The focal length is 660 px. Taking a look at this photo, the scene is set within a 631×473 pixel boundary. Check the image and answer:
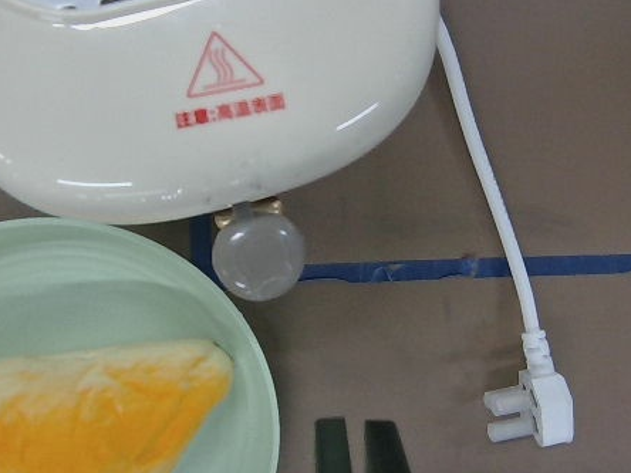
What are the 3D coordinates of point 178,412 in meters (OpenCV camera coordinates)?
(-0.058, 0.074, 0.279)

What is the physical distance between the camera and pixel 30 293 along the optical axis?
0.295m

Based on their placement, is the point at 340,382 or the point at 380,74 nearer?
the point at 380,74

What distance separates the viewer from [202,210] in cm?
16.4

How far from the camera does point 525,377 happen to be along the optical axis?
0.322 meters

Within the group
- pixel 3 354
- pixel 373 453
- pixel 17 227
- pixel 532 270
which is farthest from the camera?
pixel 532 270

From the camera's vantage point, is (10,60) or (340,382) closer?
(10,60)

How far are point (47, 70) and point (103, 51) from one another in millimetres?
13

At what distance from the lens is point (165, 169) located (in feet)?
0.500

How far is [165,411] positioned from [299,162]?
0.160m

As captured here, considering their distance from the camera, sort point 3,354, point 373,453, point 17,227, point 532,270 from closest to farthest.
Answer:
point 373,453 → point 17,227 → point 3,354 → point 532,270

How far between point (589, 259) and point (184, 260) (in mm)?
198

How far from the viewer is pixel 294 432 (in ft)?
1.061

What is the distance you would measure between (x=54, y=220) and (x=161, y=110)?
0.474 feet

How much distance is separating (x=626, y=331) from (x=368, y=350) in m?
0.132

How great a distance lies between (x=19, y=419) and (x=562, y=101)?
281mm

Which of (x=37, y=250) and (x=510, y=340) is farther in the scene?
(x=510, y=340)

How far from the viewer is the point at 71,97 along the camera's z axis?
148 mm

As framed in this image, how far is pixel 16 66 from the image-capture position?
14.6cm

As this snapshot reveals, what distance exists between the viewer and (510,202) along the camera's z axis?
32.1 cm

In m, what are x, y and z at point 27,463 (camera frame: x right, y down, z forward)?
(-0.116, 0.092, 0.265)

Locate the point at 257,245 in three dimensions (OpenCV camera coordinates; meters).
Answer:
(-0.015, 0.002, 0.174)

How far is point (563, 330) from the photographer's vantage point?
33.2 cm
